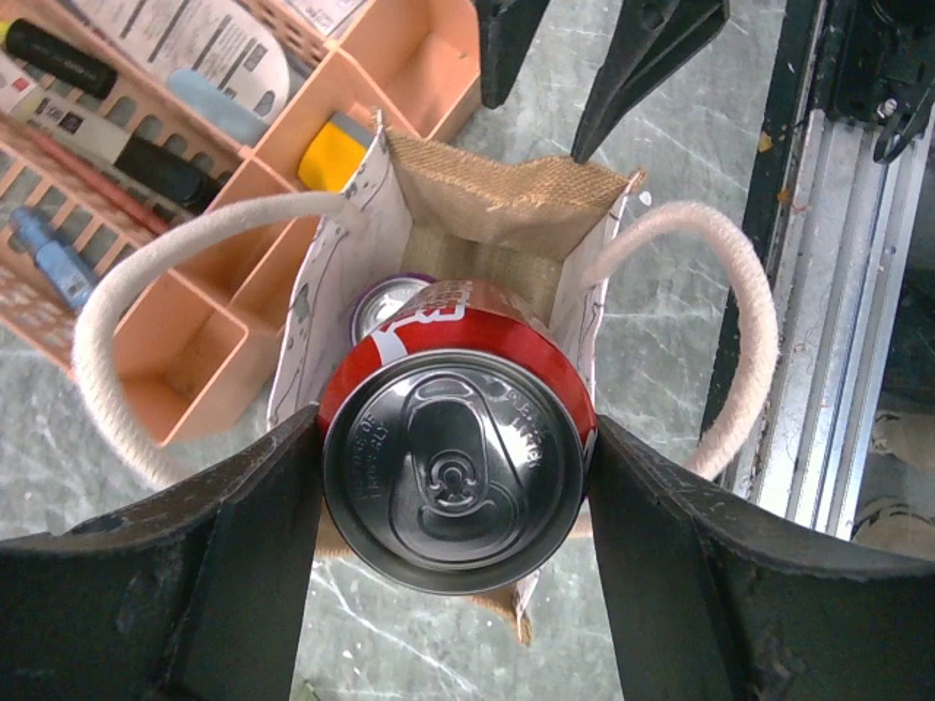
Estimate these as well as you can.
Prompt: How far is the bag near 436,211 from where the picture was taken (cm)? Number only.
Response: 33.7

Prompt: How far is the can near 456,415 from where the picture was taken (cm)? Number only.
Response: 11.5

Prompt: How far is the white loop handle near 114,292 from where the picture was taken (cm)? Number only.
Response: 15.7

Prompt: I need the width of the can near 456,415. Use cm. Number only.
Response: 6.1

